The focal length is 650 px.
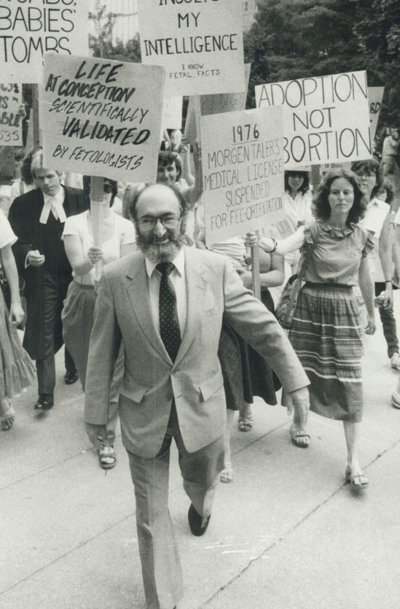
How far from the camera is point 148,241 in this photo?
2.48 meters

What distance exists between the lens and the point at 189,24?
4090 millimetres

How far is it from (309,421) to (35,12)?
347cm

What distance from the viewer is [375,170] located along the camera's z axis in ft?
18.3

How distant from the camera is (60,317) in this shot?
508cm

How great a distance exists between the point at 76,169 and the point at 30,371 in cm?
158

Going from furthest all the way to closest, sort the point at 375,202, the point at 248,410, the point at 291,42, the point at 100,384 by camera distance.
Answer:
the point at 291,42 → the point at 375,202 → the point at 248,410 → the point at 100,384

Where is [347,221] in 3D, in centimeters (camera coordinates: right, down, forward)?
(91, -51, 399)

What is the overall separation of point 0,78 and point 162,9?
1.20 m

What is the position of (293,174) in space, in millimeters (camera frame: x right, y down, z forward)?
(870, -1210, 6003)

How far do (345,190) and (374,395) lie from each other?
214cm

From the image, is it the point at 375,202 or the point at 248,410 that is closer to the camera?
the point at 248,410

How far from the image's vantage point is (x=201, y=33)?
13.4ft

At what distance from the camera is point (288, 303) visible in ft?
13.6

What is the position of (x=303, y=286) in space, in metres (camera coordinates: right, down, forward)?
(0.65, -0.11, 4.08)

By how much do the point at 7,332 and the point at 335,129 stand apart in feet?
8.65

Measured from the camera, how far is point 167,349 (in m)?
2.55

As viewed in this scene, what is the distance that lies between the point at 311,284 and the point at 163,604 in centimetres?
211

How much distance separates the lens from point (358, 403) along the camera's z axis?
3.87 m

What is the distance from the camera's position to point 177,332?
2533 mm

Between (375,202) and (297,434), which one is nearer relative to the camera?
(297,434)

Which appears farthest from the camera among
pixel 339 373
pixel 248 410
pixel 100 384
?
pixel 248 410
